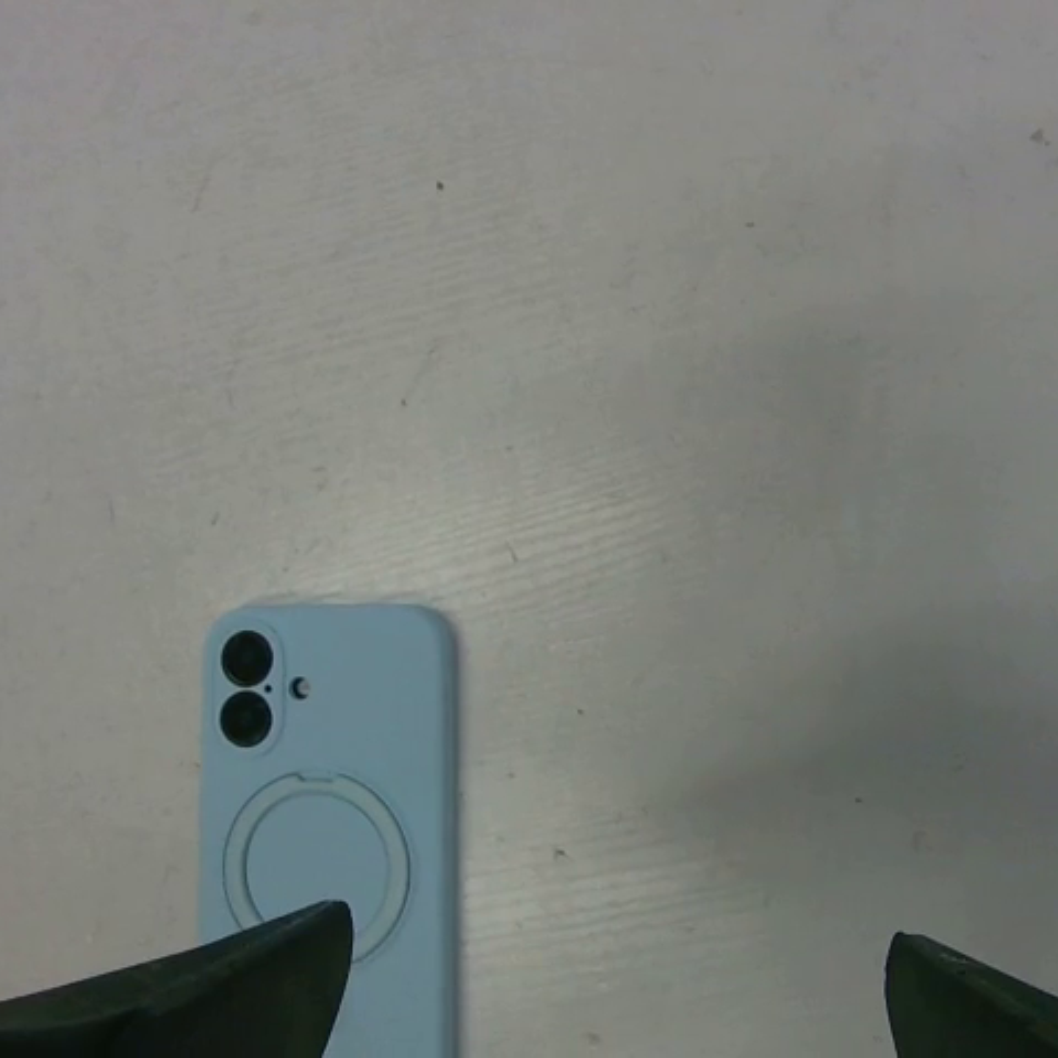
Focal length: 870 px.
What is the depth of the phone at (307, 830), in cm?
25.7
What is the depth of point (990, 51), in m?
0.216
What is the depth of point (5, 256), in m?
0.254
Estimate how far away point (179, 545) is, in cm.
26.2
